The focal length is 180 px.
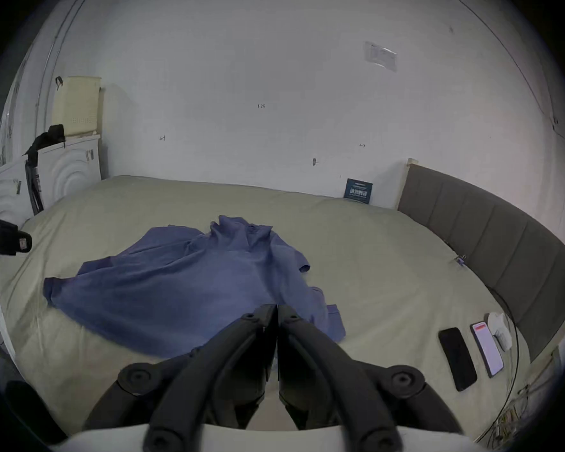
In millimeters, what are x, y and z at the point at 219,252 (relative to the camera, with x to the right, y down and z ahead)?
(-134, 56, 367)

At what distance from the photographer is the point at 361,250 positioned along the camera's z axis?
1.635 feet

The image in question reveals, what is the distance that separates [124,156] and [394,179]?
75.01 inches

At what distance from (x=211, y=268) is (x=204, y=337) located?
0.144m

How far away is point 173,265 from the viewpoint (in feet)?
0.978

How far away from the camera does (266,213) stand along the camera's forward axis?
0.650 m

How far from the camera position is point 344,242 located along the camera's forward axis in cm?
53.1

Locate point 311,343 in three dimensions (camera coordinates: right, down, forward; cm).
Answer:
(1.2, 4.7, 6.3)

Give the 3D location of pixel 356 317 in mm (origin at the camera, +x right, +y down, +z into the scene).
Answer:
(136, 167, 289)

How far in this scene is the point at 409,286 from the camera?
365mm

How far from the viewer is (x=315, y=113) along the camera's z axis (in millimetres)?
873

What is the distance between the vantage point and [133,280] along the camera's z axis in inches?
9.68

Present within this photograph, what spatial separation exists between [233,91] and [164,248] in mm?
929

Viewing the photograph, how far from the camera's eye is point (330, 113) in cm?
86.9

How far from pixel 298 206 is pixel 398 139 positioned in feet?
2.655

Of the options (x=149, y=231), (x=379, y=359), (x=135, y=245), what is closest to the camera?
(x=379, y=359)

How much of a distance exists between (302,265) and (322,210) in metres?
0.434

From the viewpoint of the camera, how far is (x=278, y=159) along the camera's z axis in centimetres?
98.9

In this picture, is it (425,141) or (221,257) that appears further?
(425,141)

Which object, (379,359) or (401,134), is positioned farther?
(401,134)

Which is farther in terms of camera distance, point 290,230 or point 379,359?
point 290,230

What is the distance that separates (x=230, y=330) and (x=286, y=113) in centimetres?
104.5

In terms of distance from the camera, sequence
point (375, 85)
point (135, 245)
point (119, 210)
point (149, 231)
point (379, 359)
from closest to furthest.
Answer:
point (379, 359)
point (135, 245)
point (149, 231)
point (119, 210)
point (375, 85)
